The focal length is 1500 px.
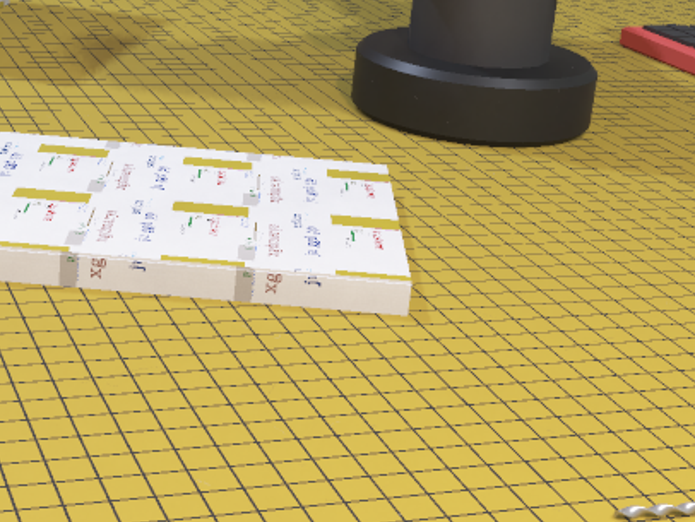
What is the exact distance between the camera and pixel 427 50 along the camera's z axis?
76.6 centimetres

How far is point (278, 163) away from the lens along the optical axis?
2.096ft

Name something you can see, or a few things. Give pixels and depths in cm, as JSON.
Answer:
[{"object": "book", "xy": [125, 219], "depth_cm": 55.1}]

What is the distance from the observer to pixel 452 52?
0.756m

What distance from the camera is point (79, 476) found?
395 millimetres

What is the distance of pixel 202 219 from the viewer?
1.837 ft

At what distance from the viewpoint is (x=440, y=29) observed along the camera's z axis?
758mm

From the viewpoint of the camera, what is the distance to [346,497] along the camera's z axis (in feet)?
1.315
